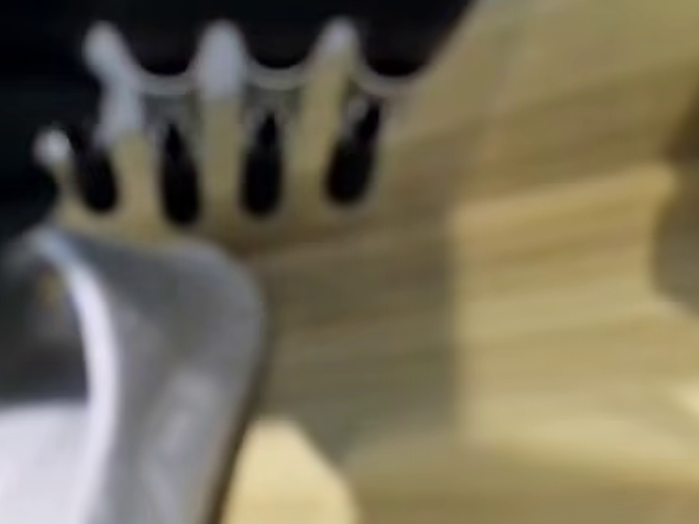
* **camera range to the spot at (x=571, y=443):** 175 millimeters
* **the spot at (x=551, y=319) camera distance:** 193 millimeters
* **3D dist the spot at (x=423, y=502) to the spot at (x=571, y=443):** 44 millimeters
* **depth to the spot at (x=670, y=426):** 173 millimeters
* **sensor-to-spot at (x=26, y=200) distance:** 70 millimeters
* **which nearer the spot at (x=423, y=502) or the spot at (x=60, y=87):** the spot at (x=60, y=87)
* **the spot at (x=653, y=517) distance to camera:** 163 millimeters
